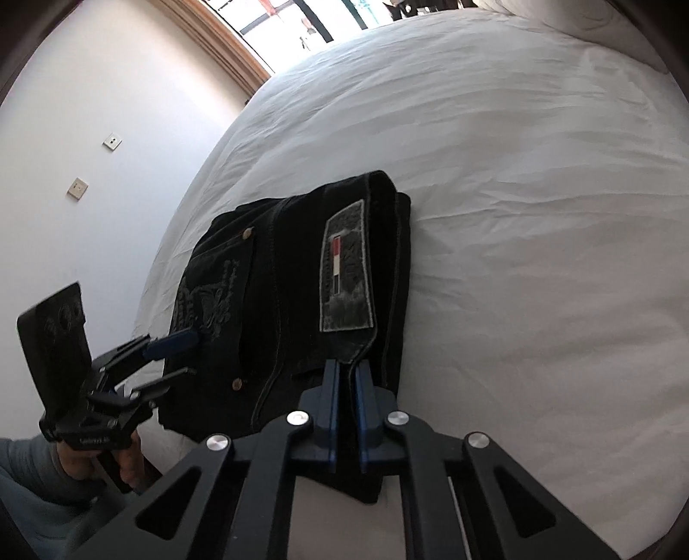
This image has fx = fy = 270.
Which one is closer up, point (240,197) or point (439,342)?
Point (439,342).
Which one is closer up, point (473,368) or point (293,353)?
Point (473,368).
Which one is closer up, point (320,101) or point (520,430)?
Point (520,430).
